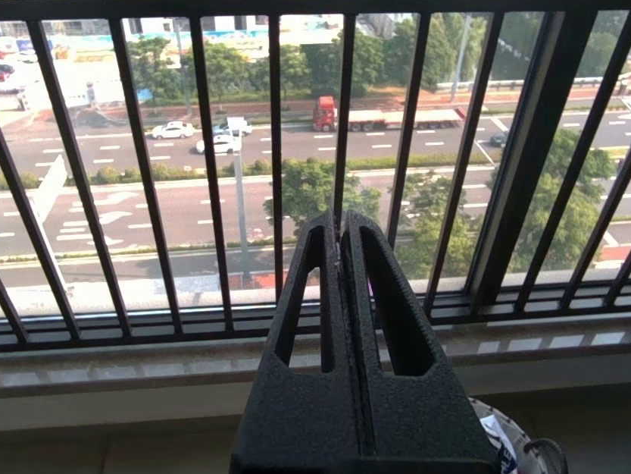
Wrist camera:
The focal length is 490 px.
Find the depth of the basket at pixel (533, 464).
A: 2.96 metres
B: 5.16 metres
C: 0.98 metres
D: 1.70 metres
C
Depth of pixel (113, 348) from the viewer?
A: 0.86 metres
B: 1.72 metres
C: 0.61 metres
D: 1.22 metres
D
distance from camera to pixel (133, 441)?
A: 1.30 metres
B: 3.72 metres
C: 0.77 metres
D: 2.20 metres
A
